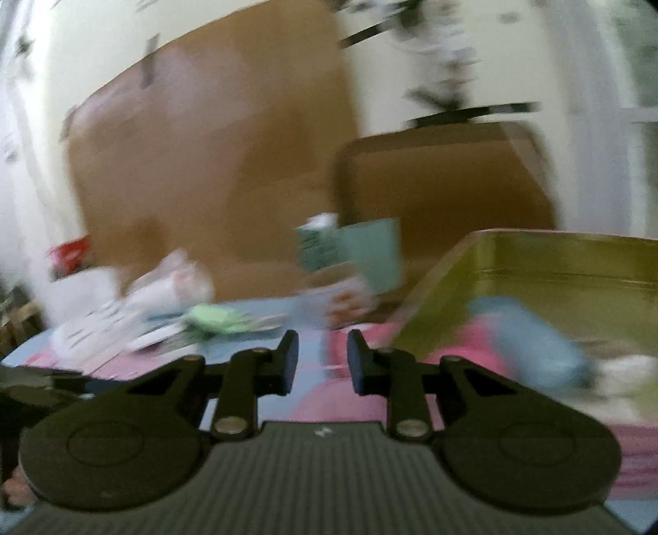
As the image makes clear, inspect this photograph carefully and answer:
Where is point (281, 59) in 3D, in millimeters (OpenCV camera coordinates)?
(-66, -321, 408)

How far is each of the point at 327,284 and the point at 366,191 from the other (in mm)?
169

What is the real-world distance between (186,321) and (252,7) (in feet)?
1.73

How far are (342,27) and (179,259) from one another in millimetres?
510

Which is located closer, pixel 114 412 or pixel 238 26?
pixel 114 412

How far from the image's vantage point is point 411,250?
1.465 ft

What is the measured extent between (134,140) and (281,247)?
39.3 centimetres

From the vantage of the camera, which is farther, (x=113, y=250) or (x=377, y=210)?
(x=113, y=250)

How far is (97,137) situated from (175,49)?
28.3cm

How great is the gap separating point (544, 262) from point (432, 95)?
0.962ft

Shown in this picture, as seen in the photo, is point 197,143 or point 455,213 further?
point 197,143

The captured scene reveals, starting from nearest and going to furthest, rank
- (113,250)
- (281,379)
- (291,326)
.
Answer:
(281,379) < (291,326) < (113,250)

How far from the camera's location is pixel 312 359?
0.969ft

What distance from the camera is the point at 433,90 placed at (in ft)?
1.28

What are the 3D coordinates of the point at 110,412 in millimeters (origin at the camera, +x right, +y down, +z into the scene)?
(-46, 34, 47)

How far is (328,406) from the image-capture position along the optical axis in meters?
0.22

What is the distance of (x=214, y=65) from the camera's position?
17.01 inches

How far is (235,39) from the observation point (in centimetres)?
40.9

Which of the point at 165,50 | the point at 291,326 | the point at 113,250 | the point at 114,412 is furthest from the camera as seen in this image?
the point at 113,250

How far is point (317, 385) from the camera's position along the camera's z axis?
0.25m

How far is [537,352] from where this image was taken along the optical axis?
16.4 centimetres

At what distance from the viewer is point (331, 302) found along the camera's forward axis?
0.34 m

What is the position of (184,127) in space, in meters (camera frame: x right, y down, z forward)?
(-0.258, -0.244, 0.483)
